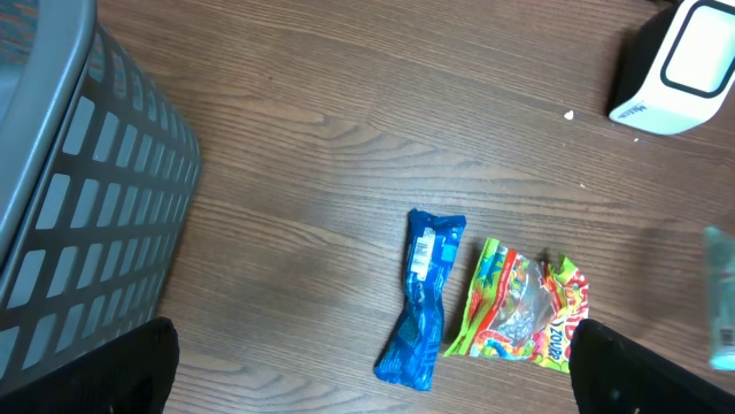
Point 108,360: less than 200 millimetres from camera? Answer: Yes.
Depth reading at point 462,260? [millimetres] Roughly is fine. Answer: 421 millimetres.
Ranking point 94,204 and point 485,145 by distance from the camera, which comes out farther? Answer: Point 485,145.
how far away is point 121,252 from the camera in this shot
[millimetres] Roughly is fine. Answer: 262 millimetres.
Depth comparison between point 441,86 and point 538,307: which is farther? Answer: Point 441,86.
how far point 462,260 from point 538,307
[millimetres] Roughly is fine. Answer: 91 millimetres.
